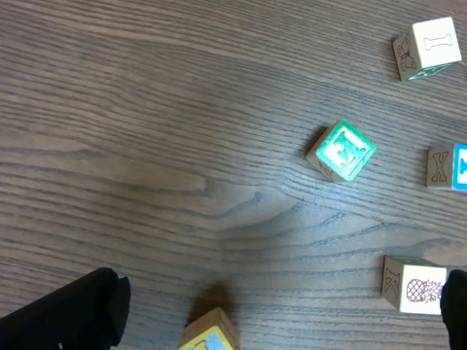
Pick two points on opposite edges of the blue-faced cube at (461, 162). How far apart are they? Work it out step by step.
Physical span ≈ 3.1 cm
Edge pixels: (460, 190), (462, 143)
Span in pixels = √((462 - 460)² + (190 - 143)²) = 47 px
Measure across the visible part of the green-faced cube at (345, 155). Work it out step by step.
Physical span ≈ 3.3 cm
Edge pixels: (321, 136), (361, 168)
Span in pixels = √((361 - 321)² + (168 - 136)²) = 51 px
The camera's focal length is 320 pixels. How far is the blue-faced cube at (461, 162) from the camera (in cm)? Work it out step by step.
Depth = focal length × physical span / span in pixels = 320 × 3.1 / 47 = 21.1 cm
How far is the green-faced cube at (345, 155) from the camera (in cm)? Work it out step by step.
Depth = focal length × physical span / span in pixels = 320 × 3.3 / 51 = 20.7 cm
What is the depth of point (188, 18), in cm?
22.7
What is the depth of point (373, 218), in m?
0.234
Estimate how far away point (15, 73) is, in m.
0.213
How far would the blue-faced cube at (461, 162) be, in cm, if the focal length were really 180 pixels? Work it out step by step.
Depth = focal length × physical span / span in pixels = 180 × 3.1 / 47 = 11.9 cm
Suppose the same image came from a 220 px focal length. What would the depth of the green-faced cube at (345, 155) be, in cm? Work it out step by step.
Depth = focal length × physical span / span in pixels = 220 × 3.3 / 51 = 14.2 cm
